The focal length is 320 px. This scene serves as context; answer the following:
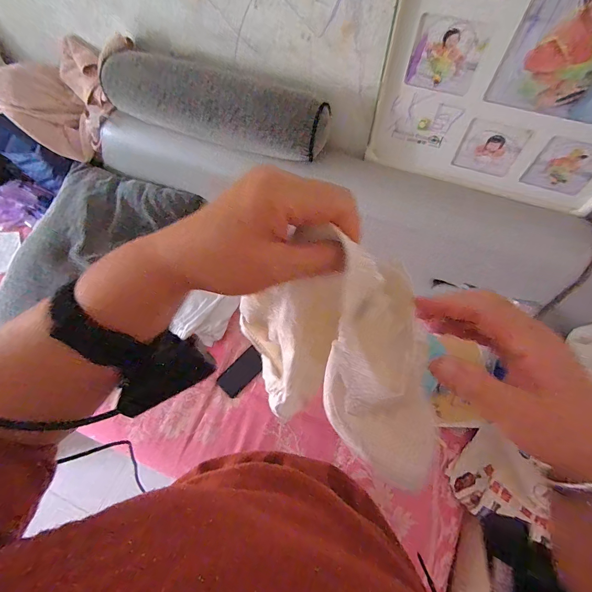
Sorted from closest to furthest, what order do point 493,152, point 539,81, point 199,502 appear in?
point 199,502 → point 539,81 → point 493,152

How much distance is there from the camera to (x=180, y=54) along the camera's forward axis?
33.28 inches

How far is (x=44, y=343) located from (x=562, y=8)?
841 mm

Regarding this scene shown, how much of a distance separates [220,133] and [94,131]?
471mm

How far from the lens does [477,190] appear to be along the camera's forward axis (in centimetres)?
86.2

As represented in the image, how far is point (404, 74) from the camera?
27.41 inches

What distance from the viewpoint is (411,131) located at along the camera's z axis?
2.593 feet

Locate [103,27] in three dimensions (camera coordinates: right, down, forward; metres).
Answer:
(-0.538, -0.750, 0.907)

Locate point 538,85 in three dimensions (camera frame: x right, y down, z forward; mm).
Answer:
(467, -406, 626)

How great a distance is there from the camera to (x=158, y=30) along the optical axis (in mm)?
840

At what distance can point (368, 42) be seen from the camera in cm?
67.9

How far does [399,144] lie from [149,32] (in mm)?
727

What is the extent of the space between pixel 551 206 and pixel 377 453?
86.9cm

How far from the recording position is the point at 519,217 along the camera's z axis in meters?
0.863

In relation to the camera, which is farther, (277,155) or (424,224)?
(424,224)

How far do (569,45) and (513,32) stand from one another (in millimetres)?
97

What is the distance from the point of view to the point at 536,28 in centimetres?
55.7

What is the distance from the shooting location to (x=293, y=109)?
759mm

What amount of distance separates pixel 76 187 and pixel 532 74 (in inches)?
47.46

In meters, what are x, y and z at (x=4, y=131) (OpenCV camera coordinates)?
(-0.912, -0.515, 1.016)

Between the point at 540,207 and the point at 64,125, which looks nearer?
the point at 540,207

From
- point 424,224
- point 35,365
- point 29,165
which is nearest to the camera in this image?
point 35,365

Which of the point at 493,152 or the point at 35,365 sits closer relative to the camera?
the point at 35,365
